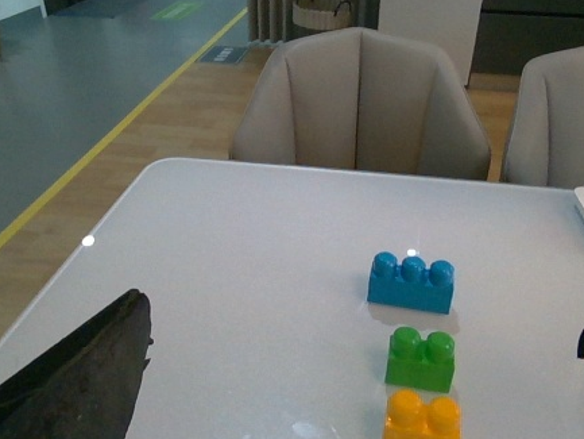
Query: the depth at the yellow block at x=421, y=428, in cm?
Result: about 43.9 cm
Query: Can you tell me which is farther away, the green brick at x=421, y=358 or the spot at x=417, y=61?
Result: the spot at x=417, y=61
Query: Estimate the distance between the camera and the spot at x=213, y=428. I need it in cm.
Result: about 49.7 cm
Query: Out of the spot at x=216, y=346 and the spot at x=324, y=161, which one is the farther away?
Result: the spot at x=324, y=161
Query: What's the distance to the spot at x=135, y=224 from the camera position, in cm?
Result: about 78.2 cm
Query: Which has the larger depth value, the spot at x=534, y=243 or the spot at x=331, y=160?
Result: the spot at x=331, y=160
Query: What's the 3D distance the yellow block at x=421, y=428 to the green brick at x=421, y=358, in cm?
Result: about 7.6 cm
